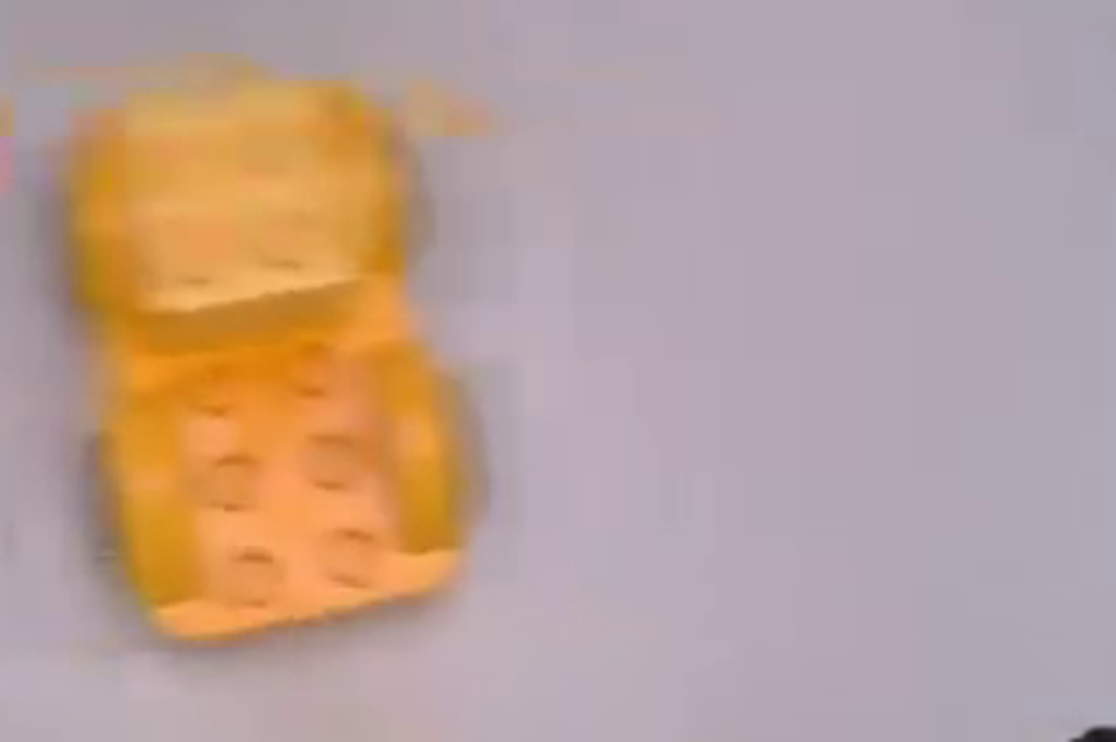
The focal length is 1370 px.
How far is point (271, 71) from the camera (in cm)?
26.9
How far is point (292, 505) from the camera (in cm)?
21.9
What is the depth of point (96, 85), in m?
0.27
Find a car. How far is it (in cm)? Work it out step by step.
Position in the image: (285, 425)
Edges: (219, 85), (312, 616)
Size in pixels = sqrt((312 - 219)^2 + (616 - 85)^2) = 539 px
Actual size: about 8.7 cm
Distance from the camera = focal length * actual size / size in pixels = 1370 * 8.7 / 539 = 22.1 cm
